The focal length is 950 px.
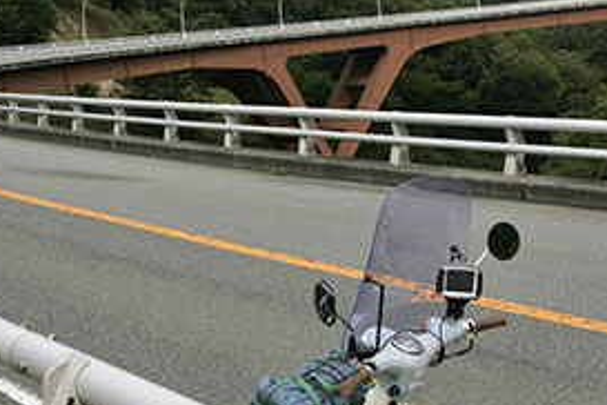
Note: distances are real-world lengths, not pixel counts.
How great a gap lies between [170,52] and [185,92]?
2125 centimetres

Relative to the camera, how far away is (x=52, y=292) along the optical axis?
23.8ft

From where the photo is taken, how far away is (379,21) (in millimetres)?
65418

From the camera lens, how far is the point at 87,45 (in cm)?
5939

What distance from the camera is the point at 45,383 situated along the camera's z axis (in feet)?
9.18

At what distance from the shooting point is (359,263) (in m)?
7.93

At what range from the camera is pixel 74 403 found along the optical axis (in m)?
2.74

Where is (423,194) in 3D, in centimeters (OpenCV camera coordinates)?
(38, -3, 303)

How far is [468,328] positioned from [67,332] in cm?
387

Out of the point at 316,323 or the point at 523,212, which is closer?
the point at 316,323

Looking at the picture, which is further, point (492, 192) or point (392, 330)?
point (492, 192)

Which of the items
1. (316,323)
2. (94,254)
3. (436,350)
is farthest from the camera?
(94,254)

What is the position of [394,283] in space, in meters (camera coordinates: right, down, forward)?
(0.28, 0.25, 2.98)

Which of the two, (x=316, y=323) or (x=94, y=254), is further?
(x=94, y=254)

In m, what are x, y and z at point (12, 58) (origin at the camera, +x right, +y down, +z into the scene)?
(-14.73, -7.26, 47.86)

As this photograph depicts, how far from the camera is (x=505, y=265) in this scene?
7565 mm

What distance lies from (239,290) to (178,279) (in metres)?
0.66

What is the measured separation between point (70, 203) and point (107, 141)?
295 inches

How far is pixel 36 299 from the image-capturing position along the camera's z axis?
7049 mm

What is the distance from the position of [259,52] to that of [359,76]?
11193 mm

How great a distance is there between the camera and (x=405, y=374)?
280cm

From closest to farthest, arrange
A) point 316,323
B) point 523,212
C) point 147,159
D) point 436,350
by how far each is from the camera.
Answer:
point 436,350
point 316,323
point 523,212
point 147,159

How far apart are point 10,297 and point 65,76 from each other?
4318cm
